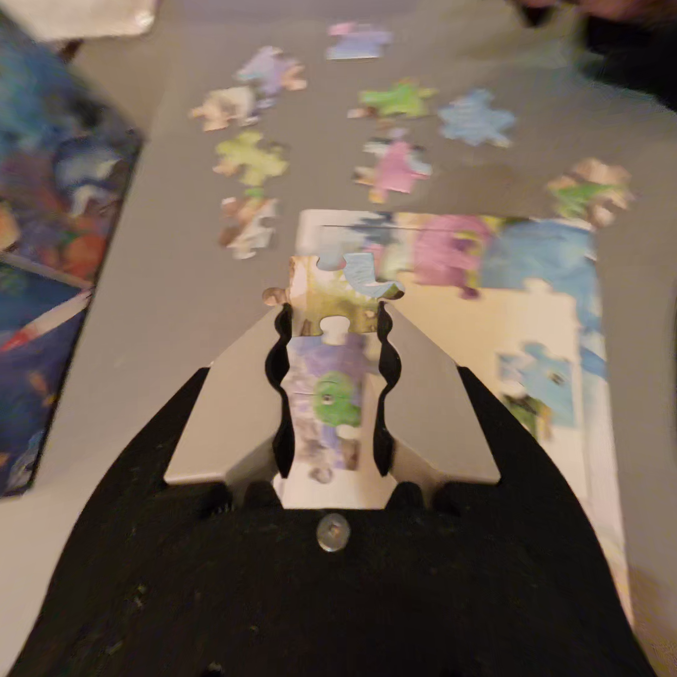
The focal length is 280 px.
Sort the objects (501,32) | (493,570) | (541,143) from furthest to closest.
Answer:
(501,32), (541,143), (493,570)

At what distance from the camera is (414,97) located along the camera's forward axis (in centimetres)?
25.0

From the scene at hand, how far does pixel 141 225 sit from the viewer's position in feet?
0.785

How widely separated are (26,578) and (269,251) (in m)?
0.271

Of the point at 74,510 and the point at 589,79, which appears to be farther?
the point at 589,79

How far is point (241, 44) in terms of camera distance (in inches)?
10.99

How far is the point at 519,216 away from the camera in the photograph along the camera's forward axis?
217 mm

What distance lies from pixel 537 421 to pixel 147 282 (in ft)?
0.987

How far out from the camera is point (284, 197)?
23.6 cm

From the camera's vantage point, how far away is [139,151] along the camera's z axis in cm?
25.6

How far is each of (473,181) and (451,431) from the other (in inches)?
9.01

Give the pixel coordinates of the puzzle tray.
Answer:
[458,329]

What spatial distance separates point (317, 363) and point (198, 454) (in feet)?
0.448

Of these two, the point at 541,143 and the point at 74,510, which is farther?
the point at 541,143

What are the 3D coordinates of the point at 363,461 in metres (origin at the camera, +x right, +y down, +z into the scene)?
(0.016, 0.080, 0.185)

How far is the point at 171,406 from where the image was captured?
0.261ft

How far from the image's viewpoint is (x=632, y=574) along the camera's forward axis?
6.33 inches

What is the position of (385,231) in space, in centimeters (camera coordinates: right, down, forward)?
(3.7, -8.3, 22.2)
